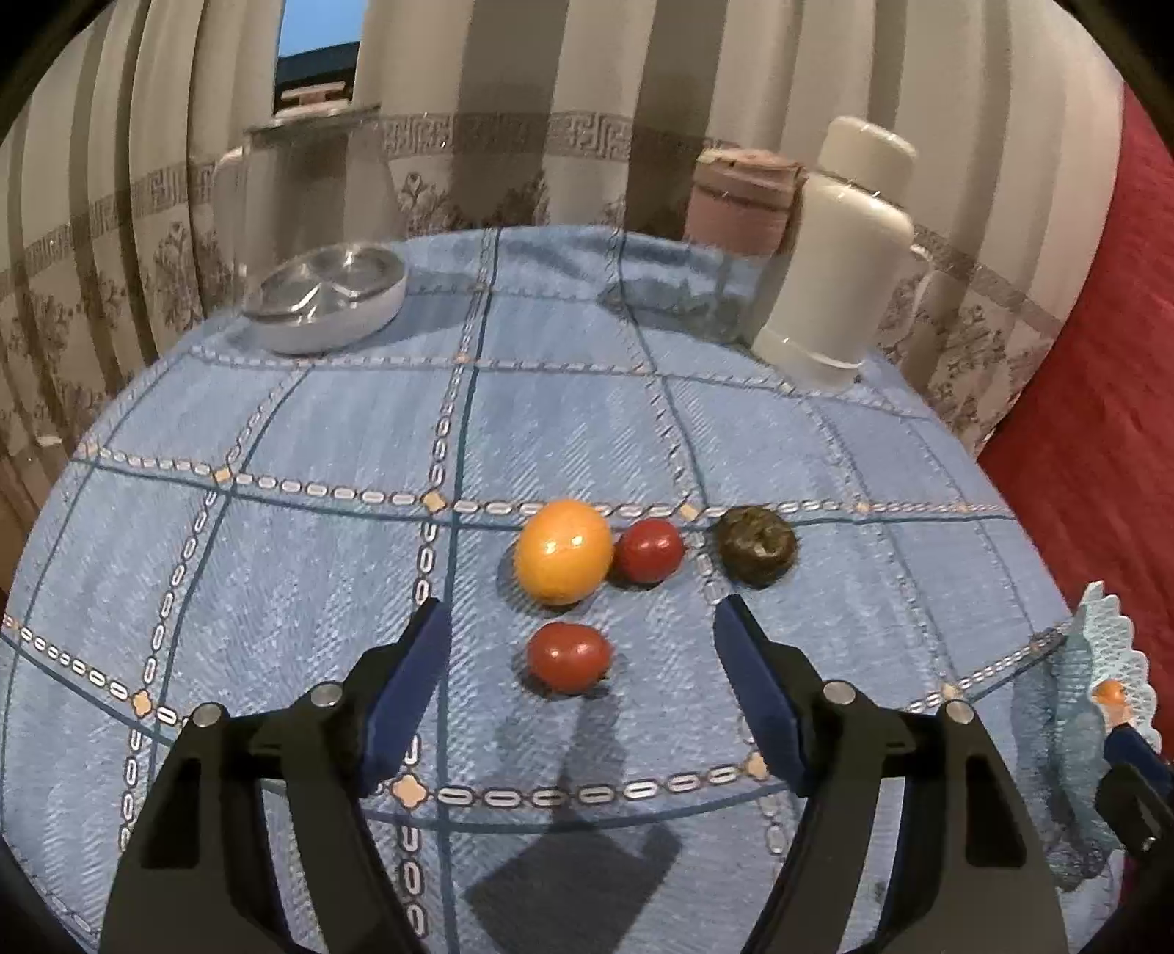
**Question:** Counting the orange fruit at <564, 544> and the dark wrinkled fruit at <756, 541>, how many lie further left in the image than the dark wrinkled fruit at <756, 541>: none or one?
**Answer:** one

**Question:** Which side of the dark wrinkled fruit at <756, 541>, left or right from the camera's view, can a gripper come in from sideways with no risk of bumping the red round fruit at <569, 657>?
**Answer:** right

